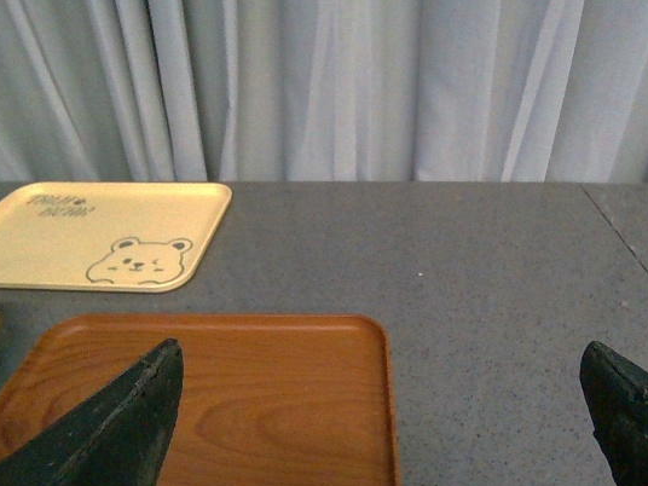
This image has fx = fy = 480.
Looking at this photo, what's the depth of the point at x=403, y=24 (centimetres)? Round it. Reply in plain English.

The point at x=403, y=24 appears at a camera distance of 58 centimetres.

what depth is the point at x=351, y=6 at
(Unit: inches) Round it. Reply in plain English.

The camera is separated from the point at x=351, y=6 by 22 inches.

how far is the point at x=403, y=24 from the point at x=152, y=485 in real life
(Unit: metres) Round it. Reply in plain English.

The 3D distance between the point at x=152, y=485 and the point at x=403, y=24 comes to 0.60 metres.

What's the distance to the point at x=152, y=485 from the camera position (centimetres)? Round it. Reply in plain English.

In this image, the depth of the point at x=152, y=485 is roughly 9 centimetres.

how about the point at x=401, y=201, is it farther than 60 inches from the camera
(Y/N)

N.

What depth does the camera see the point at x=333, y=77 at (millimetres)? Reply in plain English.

The point at x=333, y=77 appears at a camera distance of 597 millimetres.

